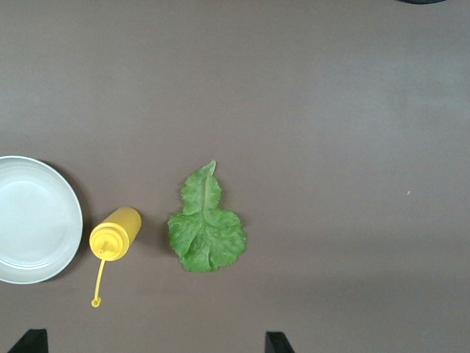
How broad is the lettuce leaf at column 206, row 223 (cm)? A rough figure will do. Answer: 10 centimetres.
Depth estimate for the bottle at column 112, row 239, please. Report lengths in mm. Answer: 428 millimetres.
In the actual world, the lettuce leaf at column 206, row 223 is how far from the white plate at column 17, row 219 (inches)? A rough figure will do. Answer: 12 inches.
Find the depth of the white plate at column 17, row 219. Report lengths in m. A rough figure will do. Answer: 0.58 metres.
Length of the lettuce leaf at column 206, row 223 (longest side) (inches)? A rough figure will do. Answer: 6 inches.
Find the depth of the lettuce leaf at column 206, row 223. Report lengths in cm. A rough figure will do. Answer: 56 centimetres.
